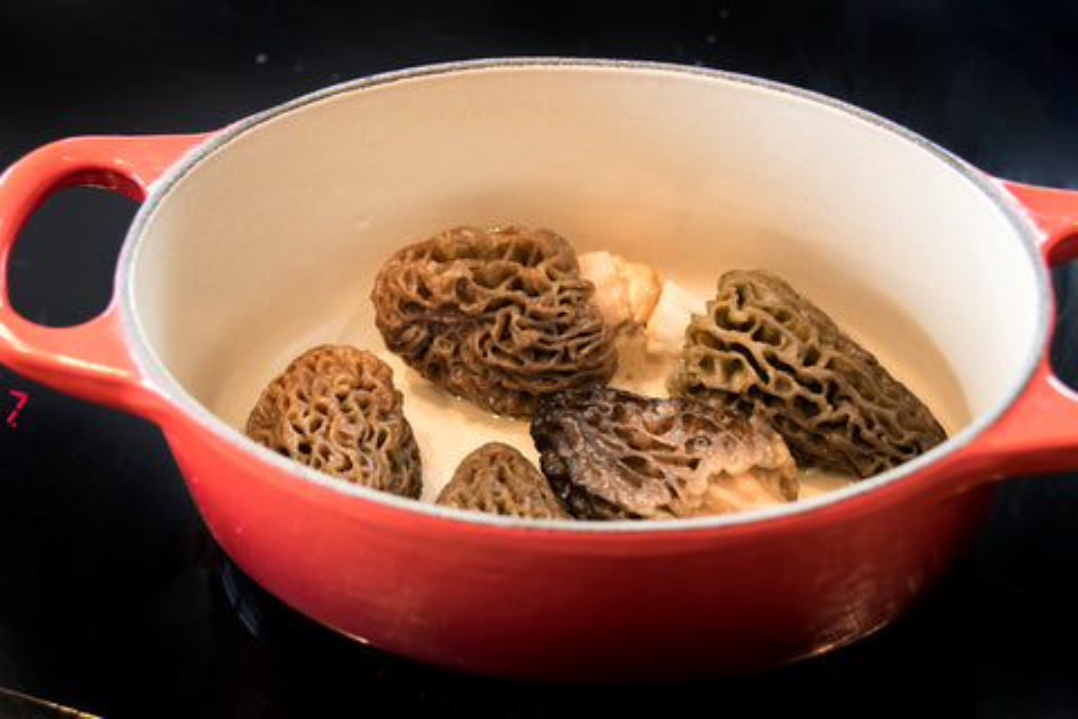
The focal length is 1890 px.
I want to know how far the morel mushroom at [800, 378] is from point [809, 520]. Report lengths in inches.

3.8 inches

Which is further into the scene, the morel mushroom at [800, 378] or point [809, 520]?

the morel mushroom at [800, 378]

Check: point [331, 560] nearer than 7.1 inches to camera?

no

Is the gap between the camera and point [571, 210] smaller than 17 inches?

no

